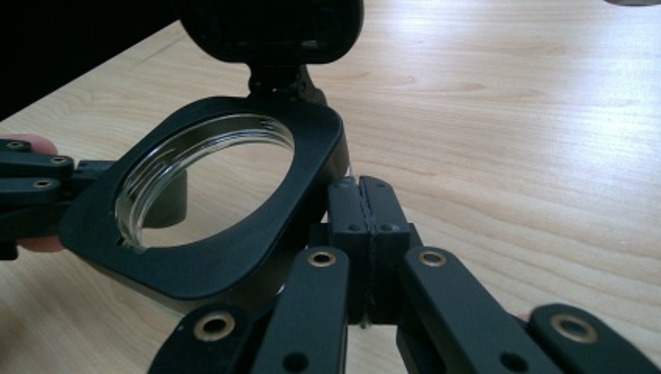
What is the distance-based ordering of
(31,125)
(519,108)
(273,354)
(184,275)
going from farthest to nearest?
(31,125) > (519,108) > (184,275) > (273,354)

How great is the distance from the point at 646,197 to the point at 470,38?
189 mm

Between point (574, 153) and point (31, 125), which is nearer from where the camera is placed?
point (574, 153)

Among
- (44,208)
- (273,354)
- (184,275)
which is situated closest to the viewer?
(273,354)

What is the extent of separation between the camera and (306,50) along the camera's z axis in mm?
112

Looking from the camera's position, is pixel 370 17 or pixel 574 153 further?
pixel 370 17

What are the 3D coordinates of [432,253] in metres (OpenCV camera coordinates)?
(0.022, 0.015, 0.074)

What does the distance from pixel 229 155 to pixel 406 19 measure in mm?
230

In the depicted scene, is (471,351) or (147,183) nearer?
(471,351)

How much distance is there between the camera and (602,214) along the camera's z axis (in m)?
0.152

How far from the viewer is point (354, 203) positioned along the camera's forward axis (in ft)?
0.290

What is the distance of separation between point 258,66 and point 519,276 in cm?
13.4

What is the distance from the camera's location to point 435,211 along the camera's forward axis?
0.564 ft

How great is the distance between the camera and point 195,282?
0.222ft

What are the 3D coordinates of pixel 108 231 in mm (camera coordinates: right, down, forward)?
(-64, 13, 97)

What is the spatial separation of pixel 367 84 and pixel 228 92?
130mm

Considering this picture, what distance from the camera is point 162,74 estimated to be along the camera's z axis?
1.236ft

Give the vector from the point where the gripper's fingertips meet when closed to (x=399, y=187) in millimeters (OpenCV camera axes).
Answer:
(30, -6, 75)

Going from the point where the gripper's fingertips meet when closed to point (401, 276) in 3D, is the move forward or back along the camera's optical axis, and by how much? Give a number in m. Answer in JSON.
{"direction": "back", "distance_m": 0.038}

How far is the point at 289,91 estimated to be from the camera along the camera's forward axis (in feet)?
0.425

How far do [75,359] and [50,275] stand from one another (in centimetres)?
6.7

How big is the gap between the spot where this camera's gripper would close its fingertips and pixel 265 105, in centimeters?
5.2

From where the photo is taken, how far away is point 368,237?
0.078 m

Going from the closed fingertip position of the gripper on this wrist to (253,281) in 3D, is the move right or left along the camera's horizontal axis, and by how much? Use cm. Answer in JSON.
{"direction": "left", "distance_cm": 2.4}

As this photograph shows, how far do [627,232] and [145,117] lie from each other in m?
0.352

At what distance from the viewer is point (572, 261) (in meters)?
0.140

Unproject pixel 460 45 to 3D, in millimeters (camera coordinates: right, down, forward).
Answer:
(109, -118, 282)
